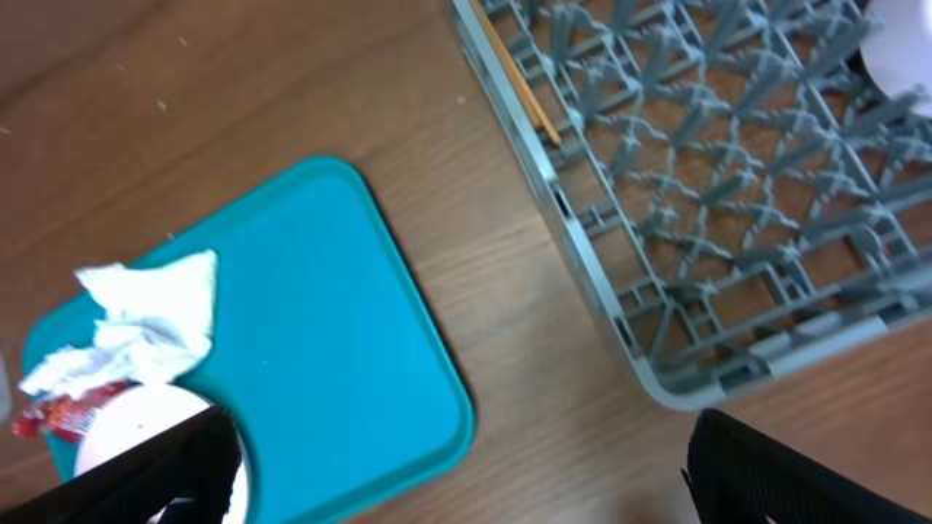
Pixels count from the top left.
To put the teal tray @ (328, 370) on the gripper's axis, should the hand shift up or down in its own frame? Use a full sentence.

For pointing at the teal tray @ (328, 370), the required vertical shift in the tool frame is down.

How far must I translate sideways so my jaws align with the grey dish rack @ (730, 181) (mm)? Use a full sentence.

The left-right offset of the grey dish rack @ (730, 181) with respect to the end effector is 185 mm right.

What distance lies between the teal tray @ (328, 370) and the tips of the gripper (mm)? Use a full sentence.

Distance from the claw tips to the teal tray is estimated at 368 mm.

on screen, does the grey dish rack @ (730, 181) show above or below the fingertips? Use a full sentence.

The grey dish rack @ (730, 181) appears above the fingertips in the image.

